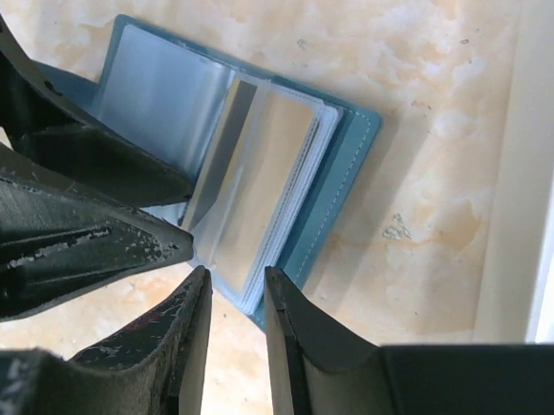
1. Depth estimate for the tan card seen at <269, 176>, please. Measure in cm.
Its depth is about 18.8 centimeters.
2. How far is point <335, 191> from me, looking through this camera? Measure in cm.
It's roughly 18.1 centimeters from the lens.
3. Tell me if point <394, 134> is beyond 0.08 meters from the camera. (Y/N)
Y.
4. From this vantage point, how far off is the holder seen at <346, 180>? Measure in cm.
Approximately 18.1 centimeters.
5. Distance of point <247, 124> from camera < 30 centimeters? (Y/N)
Y.
